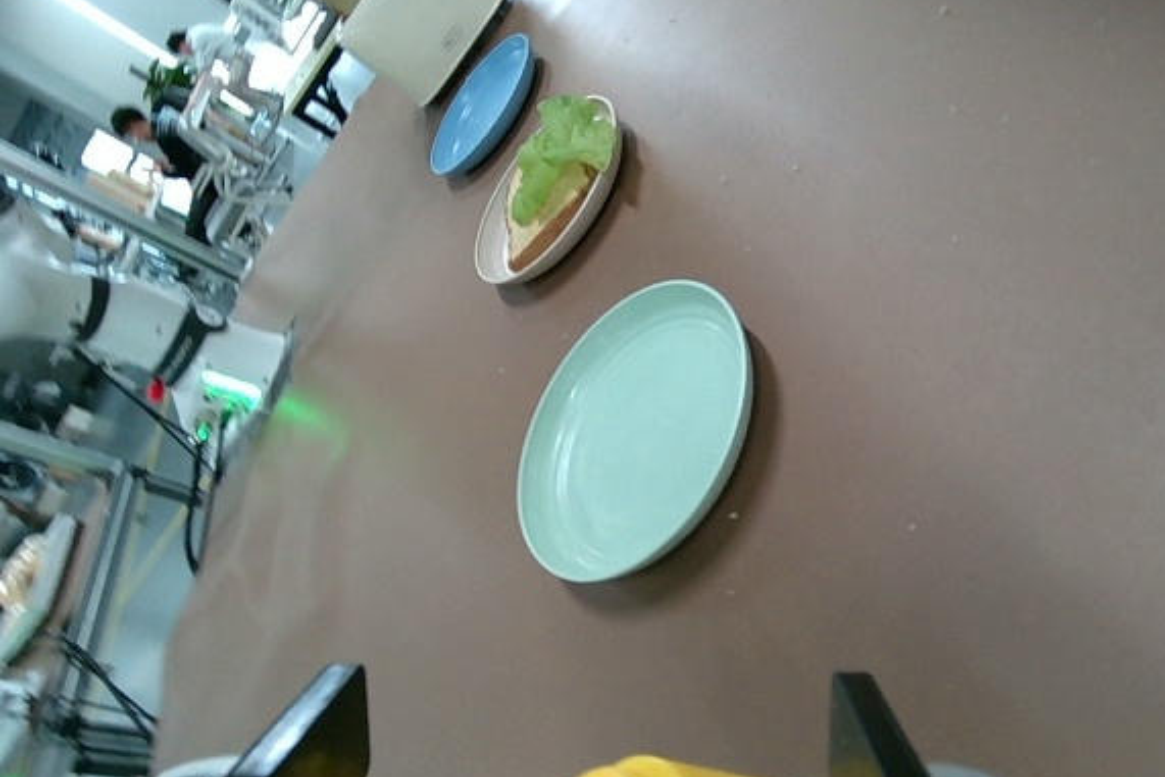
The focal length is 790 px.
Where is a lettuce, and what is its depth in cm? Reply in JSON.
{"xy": [574, 137], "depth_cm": 68.4}
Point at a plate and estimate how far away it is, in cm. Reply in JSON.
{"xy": [637, 433], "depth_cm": 50.6}
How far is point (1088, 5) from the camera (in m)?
0.398
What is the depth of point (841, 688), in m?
0.140
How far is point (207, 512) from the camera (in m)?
1.159
